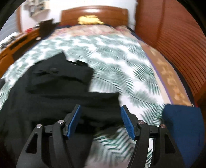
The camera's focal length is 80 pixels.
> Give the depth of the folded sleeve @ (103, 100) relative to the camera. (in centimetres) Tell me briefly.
From where the picture was taken, the folded sleeve @ (103, 100) is about 19.8 centimetres away.
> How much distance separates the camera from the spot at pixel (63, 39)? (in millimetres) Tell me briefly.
In camera coordinates, the spot at pixel (63, 39) has a depth of 690 millimetres.
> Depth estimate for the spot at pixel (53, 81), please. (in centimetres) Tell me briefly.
The spot at pixel (53, 81) lies at roughly 21.5 centimetres from the camera.
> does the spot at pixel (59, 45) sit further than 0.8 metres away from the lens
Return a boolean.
false
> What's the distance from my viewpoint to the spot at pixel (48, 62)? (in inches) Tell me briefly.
The distance between the lens and the spot at pixel (48, 62) is 13.4 inches.
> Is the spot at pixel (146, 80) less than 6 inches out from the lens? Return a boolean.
false
